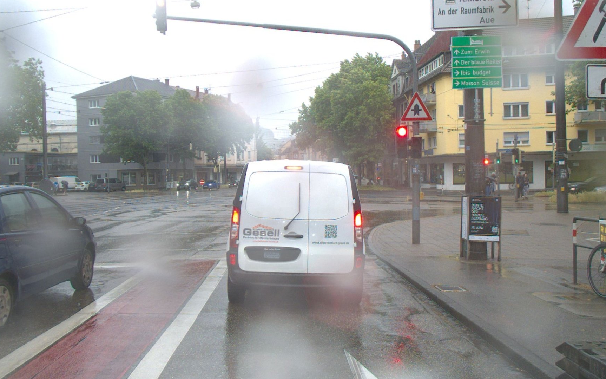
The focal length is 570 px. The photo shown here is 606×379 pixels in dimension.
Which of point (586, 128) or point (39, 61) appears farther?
point (39, 61)

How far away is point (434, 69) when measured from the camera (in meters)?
11.8

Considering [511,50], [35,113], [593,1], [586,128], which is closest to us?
[593,1]

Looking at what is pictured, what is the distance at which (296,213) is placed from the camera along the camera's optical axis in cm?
682

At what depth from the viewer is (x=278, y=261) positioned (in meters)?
6.78

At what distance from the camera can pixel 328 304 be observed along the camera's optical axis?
677 centimetres

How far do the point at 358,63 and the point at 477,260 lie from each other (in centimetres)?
461

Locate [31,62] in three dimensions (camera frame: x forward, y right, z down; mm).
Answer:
(75516, -36453, -16229)

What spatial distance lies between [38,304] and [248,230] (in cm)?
240

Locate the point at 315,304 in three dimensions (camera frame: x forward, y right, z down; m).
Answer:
(6.72, 0.15, 1.29)

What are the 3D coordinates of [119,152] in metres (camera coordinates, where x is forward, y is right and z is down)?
(77.60, -25.19, -4.81)

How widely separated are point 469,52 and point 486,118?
131 centimetres

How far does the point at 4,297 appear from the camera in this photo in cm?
565

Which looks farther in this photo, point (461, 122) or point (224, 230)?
point (461, 122)

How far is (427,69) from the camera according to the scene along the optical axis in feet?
39.2

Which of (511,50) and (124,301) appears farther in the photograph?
(511,50)

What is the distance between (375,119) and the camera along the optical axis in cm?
6214

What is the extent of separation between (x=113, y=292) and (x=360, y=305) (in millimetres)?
3409

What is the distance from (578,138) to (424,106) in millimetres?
46098

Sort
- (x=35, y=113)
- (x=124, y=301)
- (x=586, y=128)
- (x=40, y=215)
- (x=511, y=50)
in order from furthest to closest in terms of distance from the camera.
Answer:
(x=35, y=113) → (x=586, y=128) → (x=511, y=50) → (x=124, y=301) → (x=40, y=215)

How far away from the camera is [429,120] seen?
582 inches

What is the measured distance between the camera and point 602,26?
3.78m

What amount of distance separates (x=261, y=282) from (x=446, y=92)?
677 cm
